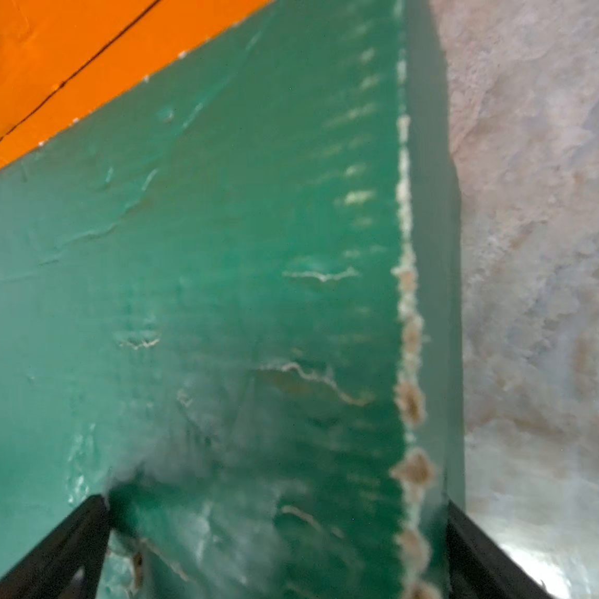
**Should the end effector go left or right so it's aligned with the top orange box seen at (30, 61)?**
left

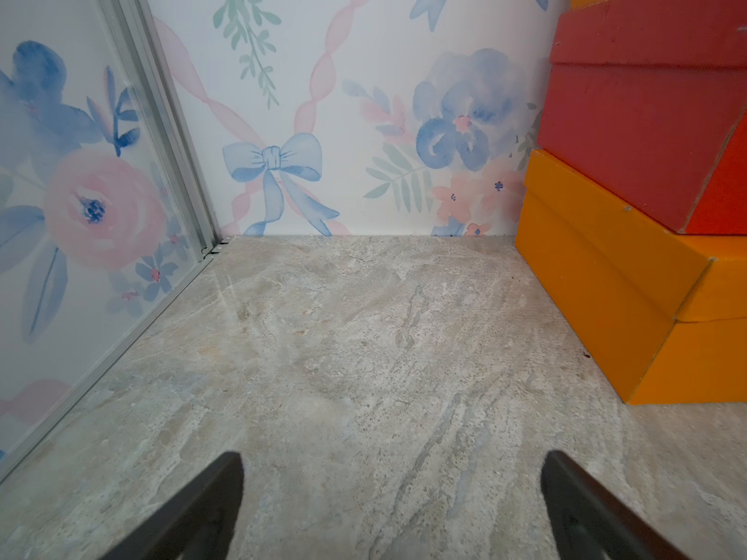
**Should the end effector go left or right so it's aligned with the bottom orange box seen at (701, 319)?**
right

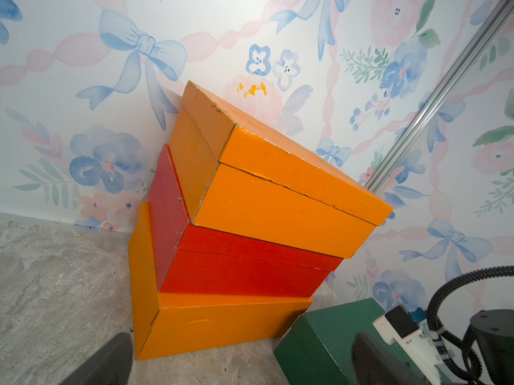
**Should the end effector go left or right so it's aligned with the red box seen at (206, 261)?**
left

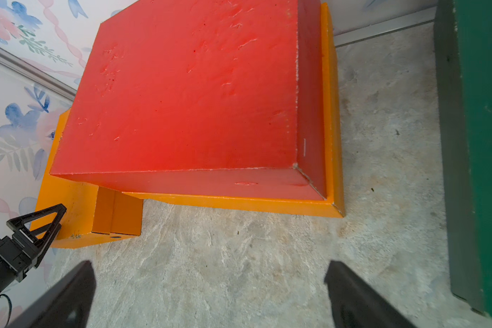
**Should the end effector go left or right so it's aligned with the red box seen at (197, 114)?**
left

